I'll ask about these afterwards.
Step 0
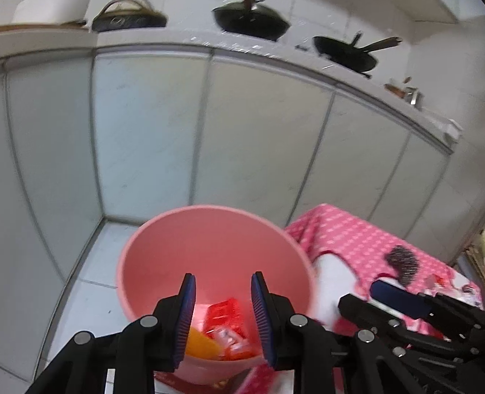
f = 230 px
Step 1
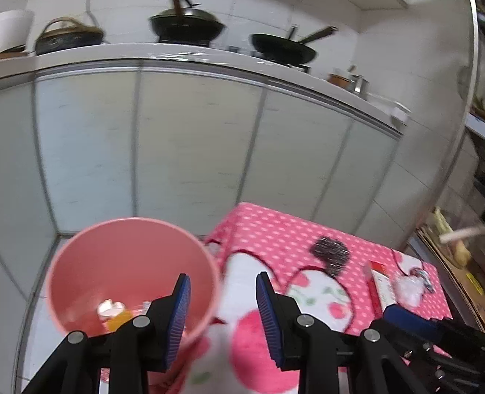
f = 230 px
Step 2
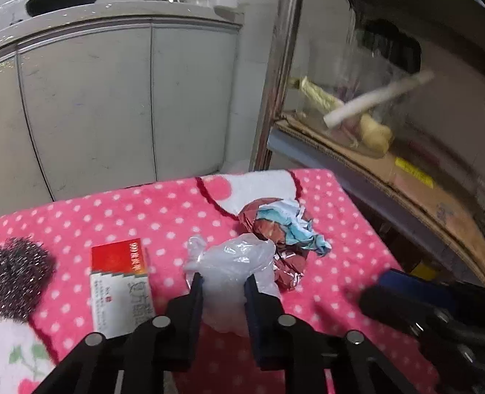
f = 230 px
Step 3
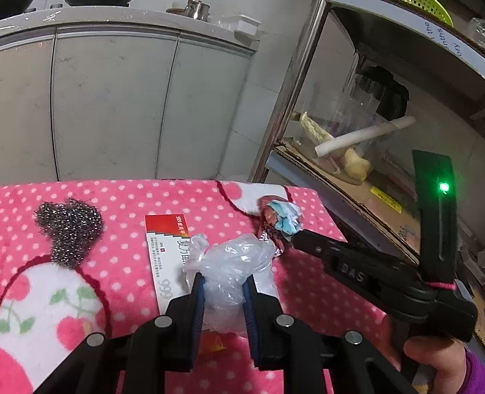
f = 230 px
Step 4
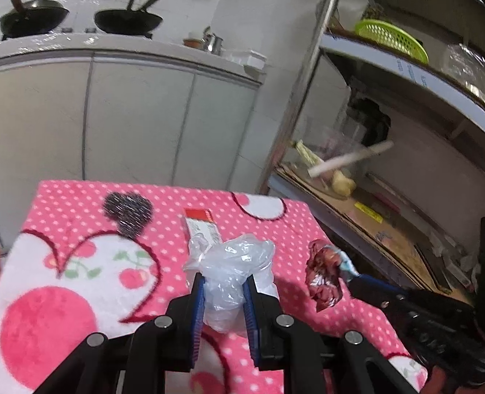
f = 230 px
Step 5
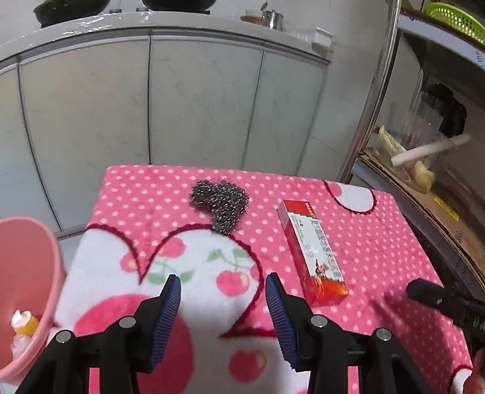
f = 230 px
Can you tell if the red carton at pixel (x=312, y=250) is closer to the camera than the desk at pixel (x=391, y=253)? yes
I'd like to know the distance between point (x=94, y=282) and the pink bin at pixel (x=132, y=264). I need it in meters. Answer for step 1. Looks like 0.075 m.
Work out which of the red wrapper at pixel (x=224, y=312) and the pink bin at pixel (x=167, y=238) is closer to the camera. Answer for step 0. The pink bin is closer to the camera.
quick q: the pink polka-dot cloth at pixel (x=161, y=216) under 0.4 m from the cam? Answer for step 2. yes
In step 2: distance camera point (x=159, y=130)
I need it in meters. Point (x=159, y=130) sits about 0.734 m away.
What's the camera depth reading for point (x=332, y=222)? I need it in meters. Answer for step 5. Depth: 0.307 m.
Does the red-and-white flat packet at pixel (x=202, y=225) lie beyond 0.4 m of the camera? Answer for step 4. no
